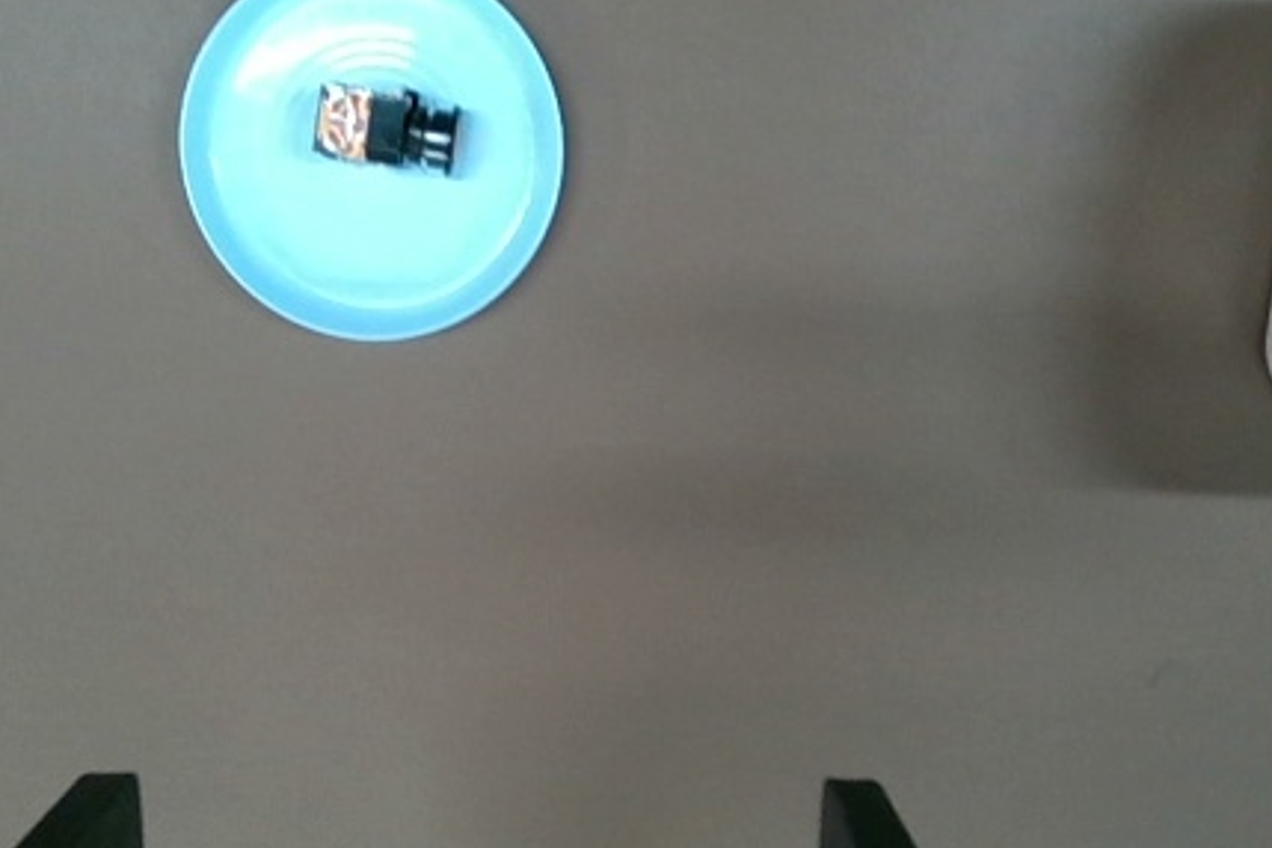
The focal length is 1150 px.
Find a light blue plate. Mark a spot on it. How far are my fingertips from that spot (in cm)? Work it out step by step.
Where the fingertips would meet: pixel (482, 841), depth ~ 16.4 cm
Light blue plate: pixel (363, 253), depth ~ 58.2 cm
Forward = object depth - fingertip depth = 58.2 - 16.4 = 41.8 cm
Right of the fingertips ~ -8.7 cm
Down from the fingertips ~ -14.0 cm
Total distance = sqrt(forward**2 + right**2 + down**2) = sqrt(41.8**2 + (-8.7)**2 + (-14.0)**2) = 44.9 cm
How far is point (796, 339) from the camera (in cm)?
60.4
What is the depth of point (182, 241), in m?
0.582
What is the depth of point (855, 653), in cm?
64.5
